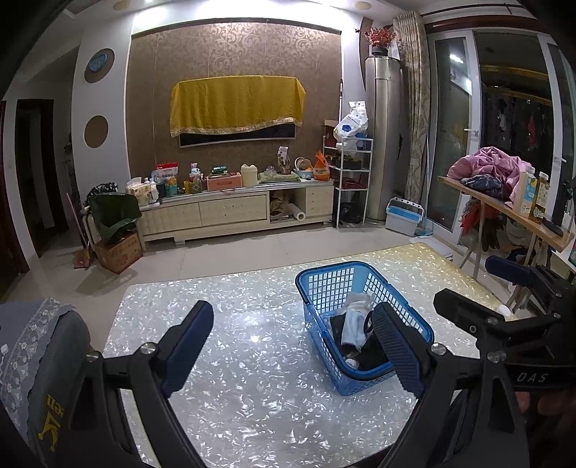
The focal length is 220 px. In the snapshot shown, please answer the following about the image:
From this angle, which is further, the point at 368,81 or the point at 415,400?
the point at 368,81

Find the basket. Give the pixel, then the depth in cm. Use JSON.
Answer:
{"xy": [324, 284], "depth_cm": 48.3}

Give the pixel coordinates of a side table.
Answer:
[504, 209]

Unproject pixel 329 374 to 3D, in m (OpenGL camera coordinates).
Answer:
(0.074, -0.253, -0.362)

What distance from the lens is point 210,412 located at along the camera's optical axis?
28.5 centimetres

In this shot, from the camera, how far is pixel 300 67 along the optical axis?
5.224 ft

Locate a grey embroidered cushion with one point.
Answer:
(32, 346)

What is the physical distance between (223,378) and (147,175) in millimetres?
1953

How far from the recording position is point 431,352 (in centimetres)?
6.5

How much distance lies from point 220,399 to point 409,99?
2.487 m

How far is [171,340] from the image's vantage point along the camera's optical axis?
0.075 meters

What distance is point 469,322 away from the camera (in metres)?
0.087

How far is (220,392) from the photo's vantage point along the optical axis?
327mm

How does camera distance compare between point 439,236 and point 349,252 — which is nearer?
point 349,252

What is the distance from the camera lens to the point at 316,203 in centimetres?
191.7

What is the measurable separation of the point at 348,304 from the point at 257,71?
2.000 m

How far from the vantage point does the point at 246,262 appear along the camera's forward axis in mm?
1492

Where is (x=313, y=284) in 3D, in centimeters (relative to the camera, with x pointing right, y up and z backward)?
(4.9, -9.5, -47.4)

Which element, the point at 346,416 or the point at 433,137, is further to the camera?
the point at 433,137

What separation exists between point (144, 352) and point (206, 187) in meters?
1.692
